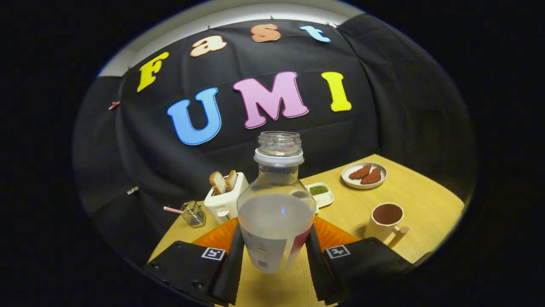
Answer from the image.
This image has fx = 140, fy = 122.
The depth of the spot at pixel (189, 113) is 23.8 in.
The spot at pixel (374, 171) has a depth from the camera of 20.2 in.
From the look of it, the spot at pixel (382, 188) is 16.6 in from the camera.
